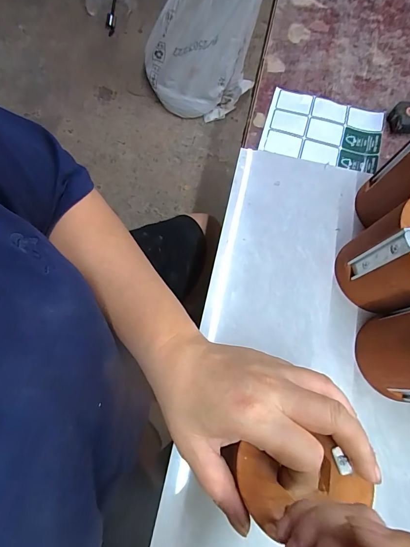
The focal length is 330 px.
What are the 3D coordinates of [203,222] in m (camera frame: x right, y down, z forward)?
(-0.008, -0.093, 0.602)

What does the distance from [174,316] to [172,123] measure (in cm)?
118.2

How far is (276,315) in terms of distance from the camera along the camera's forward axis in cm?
34.0

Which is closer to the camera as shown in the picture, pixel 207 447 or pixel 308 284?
pixel 207 447

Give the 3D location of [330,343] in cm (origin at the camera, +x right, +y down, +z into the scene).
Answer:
(11.7, 6.7, 33.9)

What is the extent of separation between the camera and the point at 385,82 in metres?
0.466

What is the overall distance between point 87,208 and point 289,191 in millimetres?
222

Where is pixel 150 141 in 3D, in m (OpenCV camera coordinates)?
(-0.214, -0.498, 1.238)

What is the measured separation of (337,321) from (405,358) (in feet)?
0.268

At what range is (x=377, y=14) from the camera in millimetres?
508

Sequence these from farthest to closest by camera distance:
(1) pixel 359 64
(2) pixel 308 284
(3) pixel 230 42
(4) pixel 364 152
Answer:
(3) pixel 230 42, (1) pixel 359 64, (4) pixel 364 152, (2) pixel 308 284

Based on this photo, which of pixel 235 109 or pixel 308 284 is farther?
pixel 235 109

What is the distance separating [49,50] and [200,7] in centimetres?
73.1

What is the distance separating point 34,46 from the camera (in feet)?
4.402

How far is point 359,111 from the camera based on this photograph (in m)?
0.444

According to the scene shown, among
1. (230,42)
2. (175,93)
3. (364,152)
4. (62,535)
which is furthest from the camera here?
(175,93)

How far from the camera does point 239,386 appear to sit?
0.199 meters

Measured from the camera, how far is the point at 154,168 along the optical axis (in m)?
1.171

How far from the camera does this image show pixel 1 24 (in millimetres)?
1357

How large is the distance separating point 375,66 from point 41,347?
1.751ft

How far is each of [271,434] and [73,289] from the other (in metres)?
0.143

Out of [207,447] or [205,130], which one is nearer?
[207,447]

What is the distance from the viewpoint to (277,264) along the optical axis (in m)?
0.351
